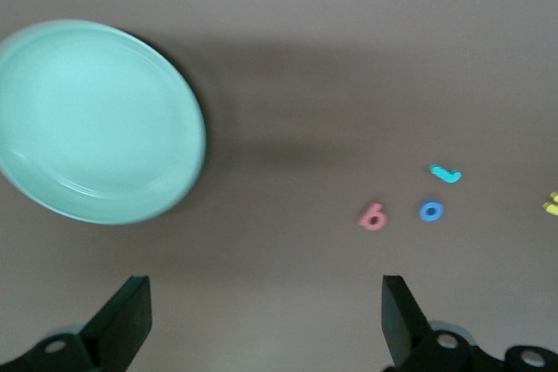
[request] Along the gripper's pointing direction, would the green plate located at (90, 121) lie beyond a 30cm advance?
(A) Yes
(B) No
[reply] B
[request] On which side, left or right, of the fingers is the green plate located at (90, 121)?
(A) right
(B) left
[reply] B
